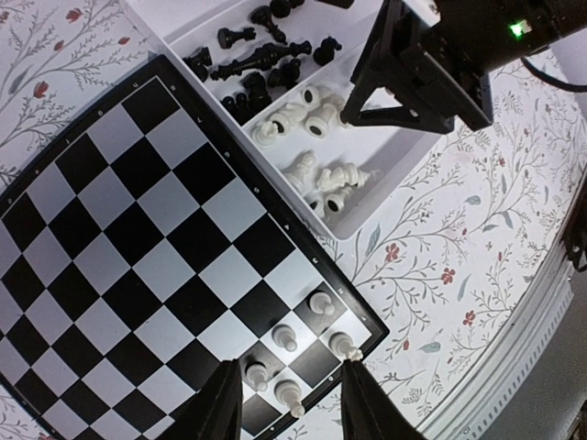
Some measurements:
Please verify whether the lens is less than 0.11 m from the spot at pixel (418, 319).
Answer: no
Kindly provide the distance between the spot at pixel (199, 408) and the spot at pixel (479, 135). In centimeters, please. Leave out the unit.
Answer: 35.0
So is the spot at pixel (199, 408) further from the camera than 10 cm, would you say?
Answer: no
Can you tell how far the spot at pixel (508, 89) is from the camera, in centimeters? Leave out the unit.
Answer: 31.4
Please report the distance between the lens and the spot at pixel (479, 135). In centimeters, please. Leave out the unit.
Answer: 29.3
